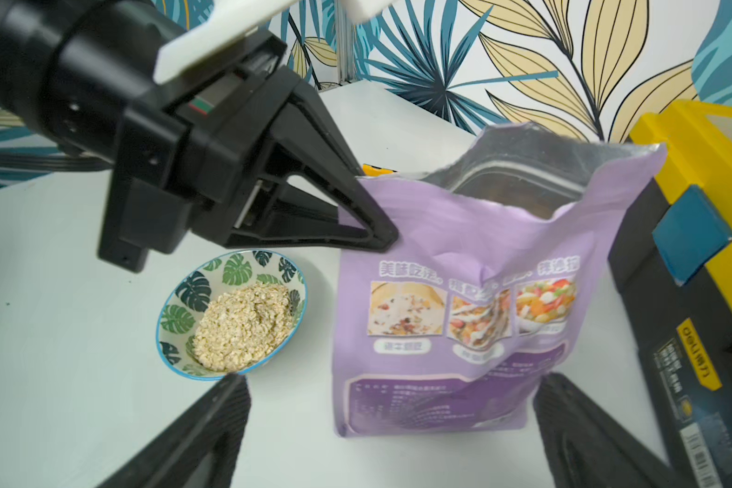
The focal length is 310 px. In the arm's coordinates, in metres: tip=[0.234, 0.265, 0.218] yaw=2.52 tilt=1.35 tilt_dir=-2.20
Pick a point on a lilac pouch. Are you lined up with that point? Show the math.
Lilac pouch: at (460, 273)
Where the gripper would land if lowered straight down: below the picture
Offset right in the picture ≈ 0.034 m
Offset up in the picture ≈ 0.061 m
Picture right, in the arm's axes = (cos(yaw), sin(yaw)) = (cos(2.52), sin(2.52)) = (-0.813, 0.582)
Picture up, in the arm's axes = (-sin(yaw), cos(yaw)) = (-0.582, -0.813)
Move = offset right × picture right + offset up × picture up = 0.034 × (-0.813, 0.582) + 0.061 × (-0.582, -0.813) = (-0.063, -0.030) m
New position = tip + move = (0.234, 0.265) + (-0.063, -0.030) = (0.171, 0.235) m
Distance to move = √((-0.063)² + (-0.030)²) = 0.070 m
Lined up (within 0.02 m)? 0.070 ≥ 0.02, so no
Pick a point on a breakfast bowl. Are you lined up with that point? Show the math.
Breakfast bowl: at (165, 317)
Where the gripper would land if lowered straight down: below the picture
Offset right in the picture ≈ -0.187 m
Offset up in the picture ≈ 0.111 m
Picture right, in the arm's axes = (cos(yaw), sin(yaw)) = (cos(2.52), sin(2.52)) = (-0.813, 0.582)
Picture up, in the arm's axes = (-sin(yaw), cos(yaw)) = (-0.582, -0.813)
Move = offset right × picture right + offset up × picture up = -0.187 × (-0.813, 0.582) + 0.111 × (-0.582, -0.813) = (0.087, -0.199) m
New position = tip + move = (0.234, 0.265) + (0.087, -0.199) = (0.321, 0.066) m
Distance to move = √(0.087² + (-0.199)²) = 0.217 m
Lined up (within 0.02 m)? 0.217 ≥ 0.02, so no
